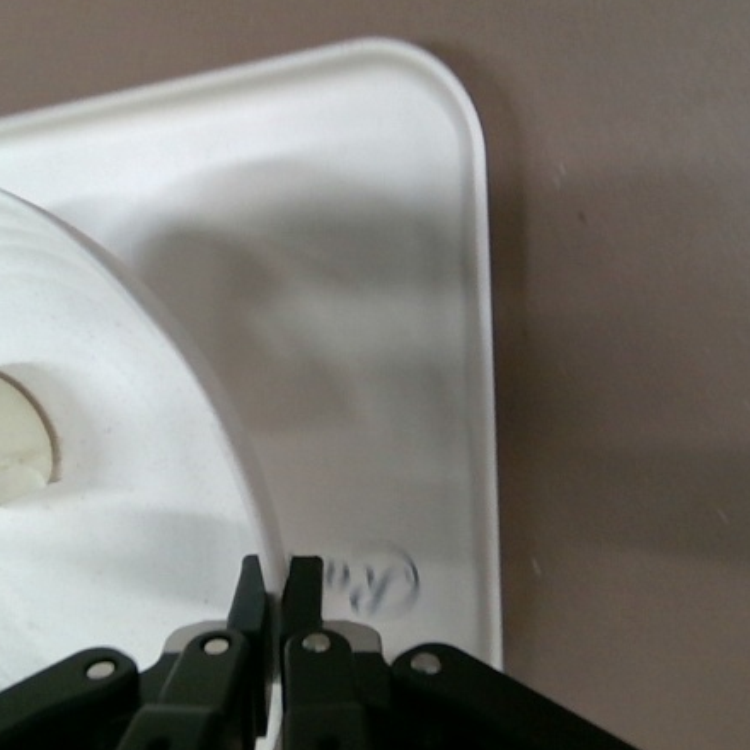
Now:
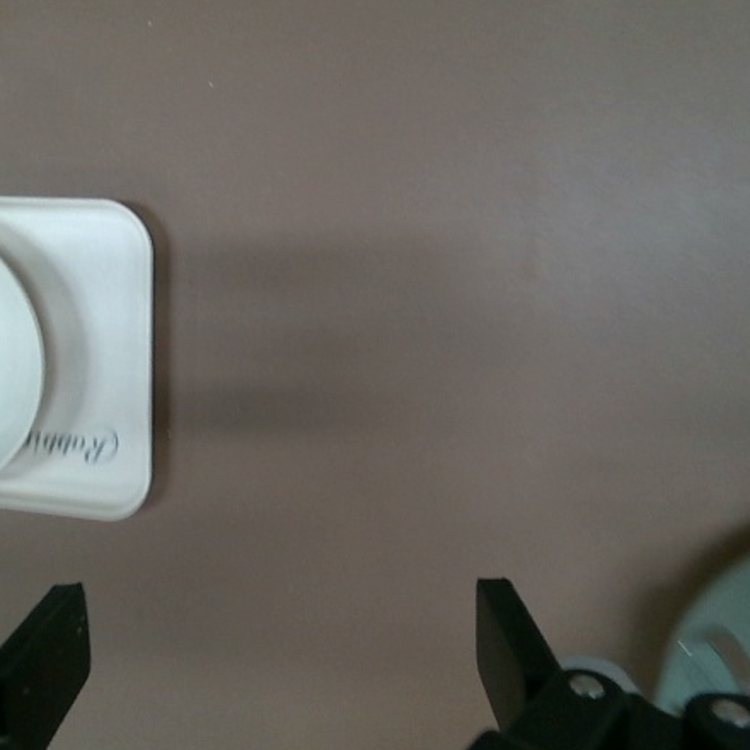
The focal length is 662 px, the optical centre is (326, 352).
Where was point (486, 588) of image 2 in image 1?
on the gripper
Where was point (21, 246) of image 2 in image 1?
[199, 191]
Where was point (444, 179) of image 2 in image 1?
out of view
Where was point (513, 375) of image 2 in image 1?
out of view
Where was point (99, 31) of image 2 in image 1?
out of view
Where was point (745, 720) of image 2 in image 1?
on the gripper
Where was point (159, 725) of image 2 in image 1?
out of view
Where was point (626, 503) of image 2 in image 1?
out of view
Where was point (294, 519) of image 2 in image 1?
out of view
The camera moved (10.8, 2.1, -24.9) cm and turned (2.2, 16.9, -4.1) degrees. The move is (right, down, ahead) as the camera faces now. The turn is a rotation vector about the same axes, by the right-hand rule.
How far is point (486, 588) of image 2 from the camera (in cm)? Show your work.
Same point in image 1: it moves with the camera, so can't triangulate
Estimated depth ≈ 14.1 cm
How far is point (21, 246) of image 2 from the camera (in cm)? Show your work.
Same point in image 1: (199, 191)
Lens distortion: small
With the camera's turn undone = (199, 191) rotated by (-2.2, -16.9, 4.1) degrees = (-7, 185)
Disparity in y = 185 − 246 = -61 px
Pixels from centre = 185 − 352 = -167 px
Depth = (focal length × move down − pixels from centre × move ahead) ÷ disparity = (662 × 2.1 − (-167) × (-24.9)) ÷ (-61) = (1390.2 − 4158.3) ÷ (-61) = -2768.1 ÷ (-61) = 45.4 cm
